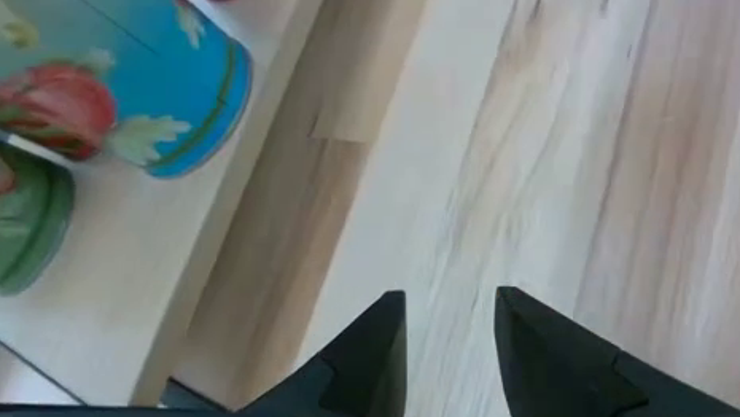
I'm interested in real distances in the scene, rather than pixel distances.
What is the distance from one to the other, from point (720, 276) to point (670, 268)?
1.3 cm

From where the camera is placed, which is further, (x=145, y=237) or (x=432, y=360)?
(x=145, y=237)

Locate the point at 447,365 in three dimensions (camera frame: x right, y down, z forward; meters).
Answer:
(0.026, 0.053, 0.170)

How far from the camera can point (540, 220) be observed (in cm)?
17.2

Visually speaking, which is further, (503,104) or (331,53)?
(331,53)

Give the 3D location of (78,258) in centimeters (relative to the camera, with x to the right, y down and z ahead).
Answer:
(-12.4, 2.2, 22.6)

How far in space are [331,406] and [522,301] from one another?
0.165 feet

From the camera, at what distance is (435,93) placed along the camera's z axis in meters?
0.216

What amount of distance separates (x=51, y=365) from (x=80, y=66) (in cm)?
12.1

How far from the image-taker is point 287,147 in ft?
0.827

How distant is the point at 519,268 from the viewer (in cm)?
17.0

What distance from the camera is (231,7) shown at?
237 millimetres

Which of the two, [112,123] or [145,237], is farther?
[145,237]

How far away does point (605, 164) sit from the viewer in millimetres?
167

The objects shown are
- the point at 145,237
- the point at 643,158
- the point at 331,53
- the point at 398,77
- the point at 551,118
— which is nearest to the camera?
the point at 643,158

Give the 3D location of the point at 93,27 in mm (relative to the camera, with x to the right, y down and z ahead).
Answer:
(-82, -54, 159)

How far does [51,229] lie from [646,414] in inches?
9.81

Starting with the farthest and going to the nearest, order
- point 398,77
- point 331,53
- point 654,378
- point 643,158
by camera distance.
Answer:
point 331,53 → point 398,77 → point 643,158 → point 654,378

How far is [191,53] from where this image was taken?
0.185 m

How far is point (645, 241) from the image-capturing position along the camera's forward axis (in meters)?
0.152

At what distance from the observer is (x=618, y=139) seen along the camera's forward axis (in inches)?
6.62

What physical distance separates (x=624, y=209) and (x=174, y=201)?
6.47 inches

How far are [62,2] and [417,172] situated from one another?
0.418 ft
